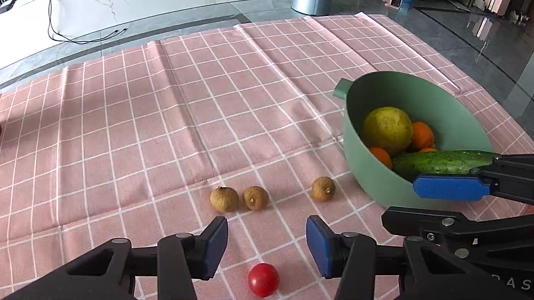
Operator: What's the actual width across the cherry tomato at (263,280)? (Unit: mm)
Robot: 28
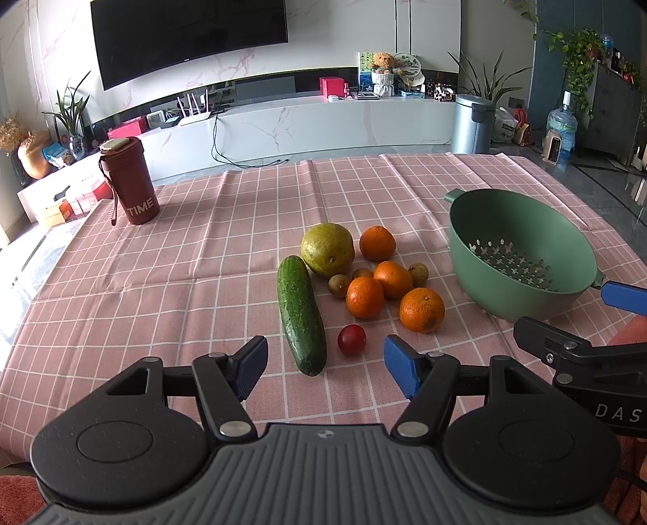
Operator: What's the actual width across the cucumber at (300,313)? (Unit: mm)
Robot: 37
